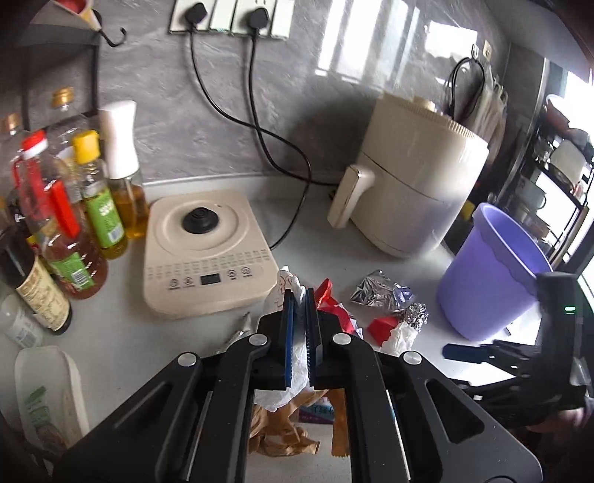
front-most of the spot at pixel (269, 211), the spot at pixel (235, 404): The spot at pixel (235, 404)
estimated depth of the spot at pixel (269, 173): 419 millimeters
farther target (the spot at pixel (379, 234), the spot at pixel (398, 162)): The spot at pixel (379, 234)
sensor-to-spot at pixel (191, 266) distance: 256 millimeters
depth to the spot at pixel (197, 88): 262 millimeters
